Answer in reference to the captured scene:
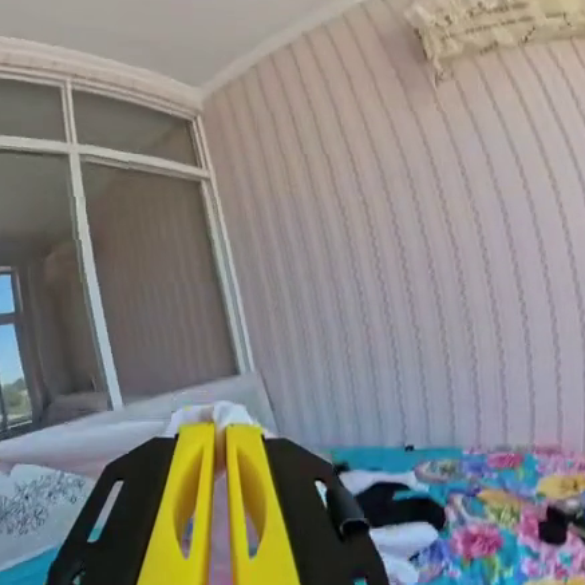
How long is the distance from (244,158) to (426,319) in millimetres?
1483

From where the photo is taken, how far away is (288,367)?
2.251 meters

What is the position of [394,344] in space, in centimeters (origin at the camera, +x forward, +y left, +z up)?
(194.2, -53.1, -24.8)

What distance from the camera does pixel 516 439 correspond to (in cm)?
157.4

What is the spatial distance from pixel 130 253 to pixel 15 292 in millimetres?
725

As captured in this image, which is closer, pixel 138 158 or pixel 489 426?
pixel 489 426

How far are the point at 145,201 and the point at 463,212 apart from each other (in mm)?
1758

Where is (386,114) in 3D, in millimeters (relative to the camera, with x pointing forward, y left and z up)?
(1970, -514, 968)

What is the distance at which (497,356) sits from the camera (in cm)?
166.4

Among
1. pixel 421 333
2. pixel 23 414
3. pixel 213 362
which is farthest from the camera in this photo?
pixel 213 362

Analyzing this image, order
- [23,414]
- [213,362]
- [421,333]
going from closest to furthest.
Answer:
[23,414]
[421,333]
[213,362]

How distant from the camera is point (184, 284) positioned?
2.314 metres

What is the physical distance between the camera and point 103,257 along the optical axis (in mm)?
1950

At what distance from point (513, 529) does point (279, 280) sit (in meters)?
1.760

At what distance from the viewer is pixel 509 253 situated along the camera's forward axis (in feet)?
5.432

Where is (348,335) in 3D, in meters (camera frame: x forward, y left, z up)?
(2.073, -0.308, -0.224)

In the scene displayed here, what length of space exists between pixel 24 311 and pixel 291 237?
1.506 m

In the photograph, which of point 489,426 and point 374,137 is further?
point 374,137

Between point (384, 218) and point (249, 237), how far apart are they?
0.856 m

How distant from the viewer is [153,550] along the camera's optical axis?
0.191 ft

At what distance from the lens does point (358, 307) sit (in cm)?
205.0

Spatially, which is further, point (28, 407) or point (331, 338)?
point (331, 338)

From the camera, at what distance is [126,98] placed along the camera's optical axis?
2159 millimetres
